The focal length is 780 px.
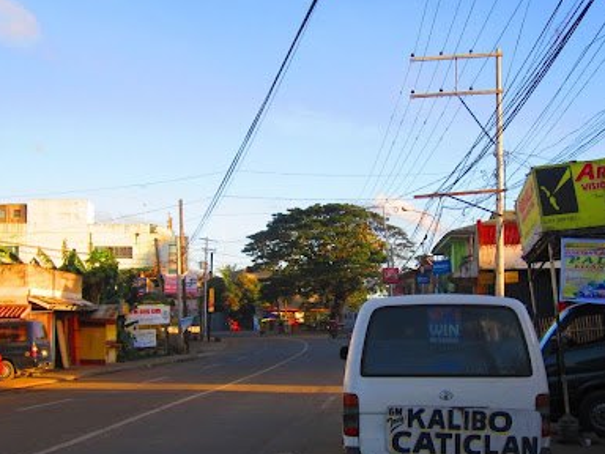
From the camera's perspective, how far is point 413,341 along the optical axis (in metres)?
6.56

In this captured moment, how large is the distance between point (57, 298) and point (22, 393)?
509 inches

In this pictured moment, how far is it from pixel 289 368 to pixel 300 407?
44.9ft

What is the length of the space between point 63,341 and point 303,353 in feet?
39.6

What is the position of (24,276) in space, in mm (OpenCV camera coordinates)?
(-11509, 2073, 32450)

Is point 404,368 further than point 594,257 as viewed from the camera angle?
No

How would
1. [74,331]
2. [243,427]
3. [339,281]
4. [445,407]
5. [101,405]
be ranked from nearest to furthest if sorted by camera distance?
[445,407] < [243,427] < [101,405] < [74,331] < [339,281]

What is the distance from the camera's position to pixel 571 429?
32.5 feet

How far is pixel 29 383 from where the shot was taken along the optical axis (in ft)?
84.4

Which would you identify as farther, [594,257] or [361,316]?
[594,257]

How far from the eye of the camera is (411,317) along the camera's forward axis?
663 centimetres

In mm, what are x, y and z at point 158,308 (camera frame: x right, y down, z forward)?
(-8306, 4699, 44988)

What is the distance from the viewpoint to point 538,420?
242 inches

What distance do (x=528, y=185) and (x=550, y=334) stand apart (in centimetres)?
287

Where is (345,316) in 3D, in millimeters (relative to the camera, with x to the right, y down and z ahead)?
(4321, 8904, 77500)

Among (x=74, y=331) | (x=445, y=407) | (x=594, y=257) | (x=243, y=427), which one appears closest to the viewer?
(x=445, y=407)

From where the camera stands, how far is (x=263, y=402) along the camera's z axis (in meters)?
16.3

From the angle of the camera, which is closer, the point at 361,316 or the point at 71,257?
the point at 361,316

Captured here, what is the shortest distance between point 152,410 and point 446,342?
33.1 ft

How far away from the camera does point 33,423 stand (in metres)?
13.8

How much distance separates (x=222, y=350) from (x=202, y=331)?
16817 mm

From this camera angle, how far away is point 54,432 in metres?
12.3

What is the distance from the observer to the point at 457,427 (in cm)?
617
